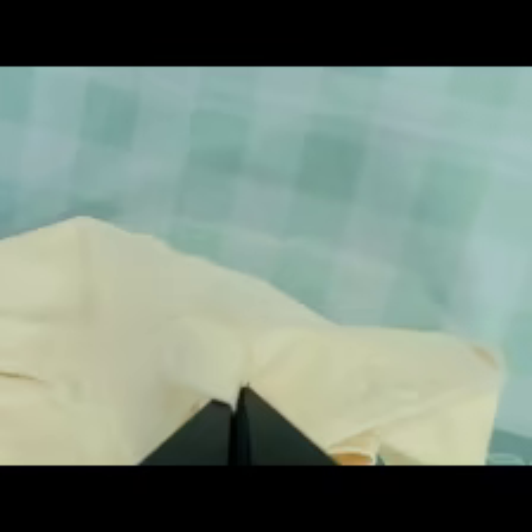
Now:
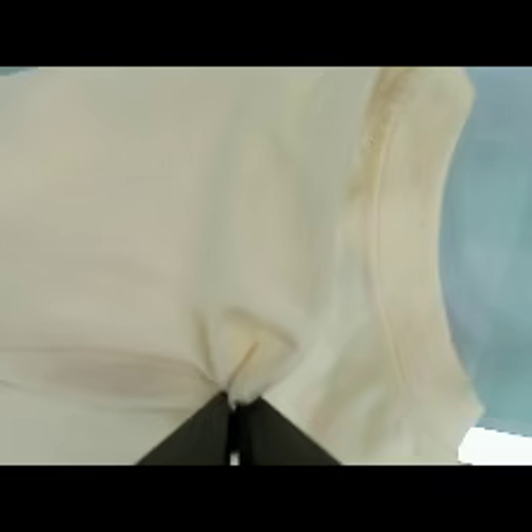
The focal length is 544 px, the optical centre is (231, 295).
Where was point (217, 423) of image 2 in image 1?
on the gripper
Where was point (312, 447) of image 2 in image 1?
on the gripper
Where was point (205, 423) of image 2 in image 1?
on the gripper
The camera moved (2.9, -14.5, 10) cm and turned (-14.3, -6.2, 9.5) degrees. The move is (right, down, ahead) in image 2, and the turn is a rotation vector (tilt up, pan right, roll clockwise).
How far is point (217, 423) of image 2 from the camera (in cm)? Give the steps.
In image 1: it moves with the camera, so can't triangulate
Estimated depth ≈ 15.8 cm
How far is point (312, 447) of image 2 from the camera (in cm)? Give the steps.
In image 1: it moves with the camera, so can't triangulate
Estimated depth ≈ 14.1 cm
